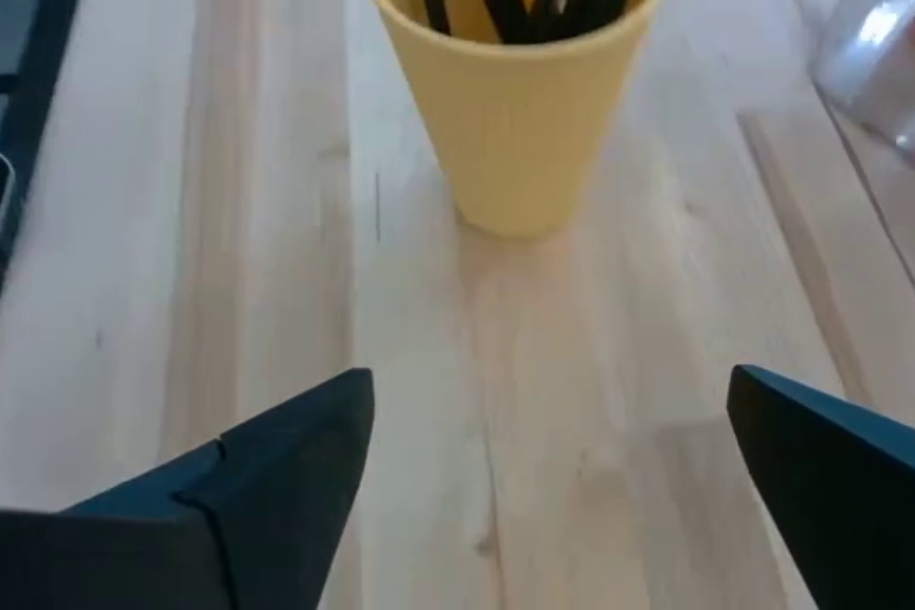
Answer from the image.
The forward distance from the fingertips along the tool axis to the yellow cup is 5.7 centimeters.
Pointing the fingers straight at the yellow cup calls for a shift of 1.1 centimeters to the left and 5.4 centimeters up.
